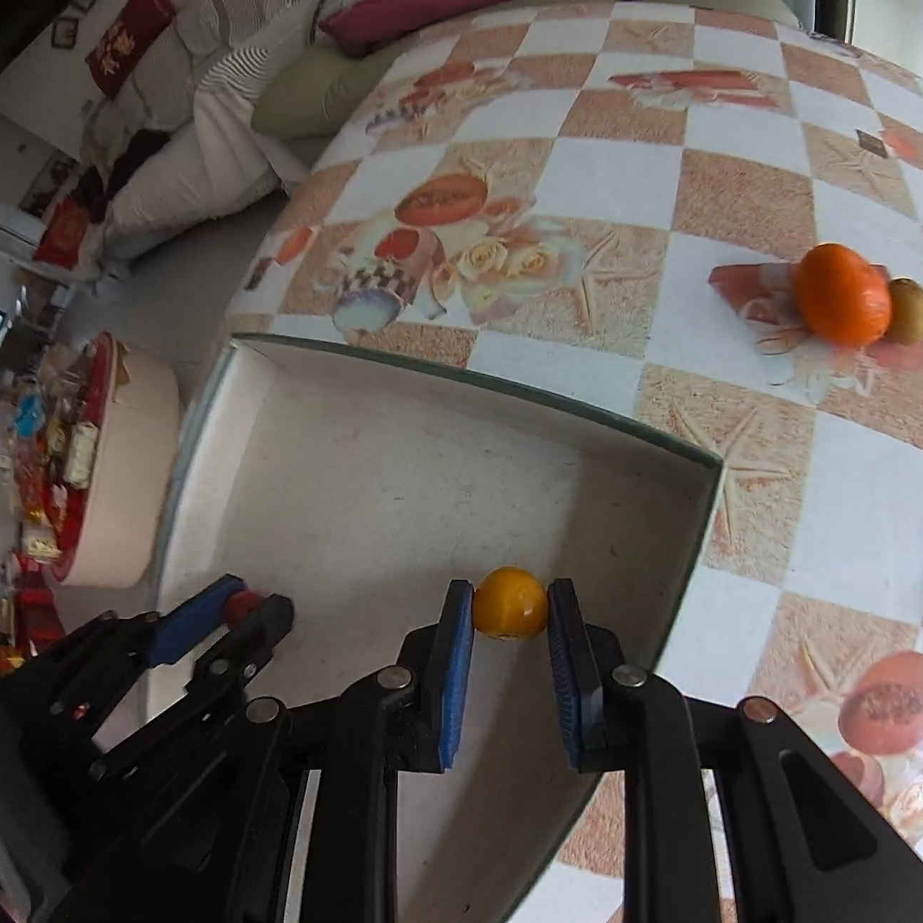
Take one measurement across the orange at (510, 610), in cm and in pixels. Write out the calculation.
Actual span ~ 2.0 cm
Edge pixels: (510, 566), (510, 639)
Apparent span = 639 - 566 = 73 px
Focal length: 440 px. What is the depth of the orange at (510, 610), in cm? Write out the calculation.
Depth = focal length * actual span / apparent span = 440 * 2.0 / 73 = 12.1 cm
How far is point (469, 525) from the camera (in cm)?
15.1
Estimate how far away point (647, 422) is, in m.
0.14
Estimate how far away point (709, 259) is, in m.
0.14
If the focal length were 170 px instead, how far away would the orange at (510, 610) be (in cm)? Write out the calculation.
Depth = focal length * actual span / apparent span = 170 * 2.0 / 73 = 4.7 cm
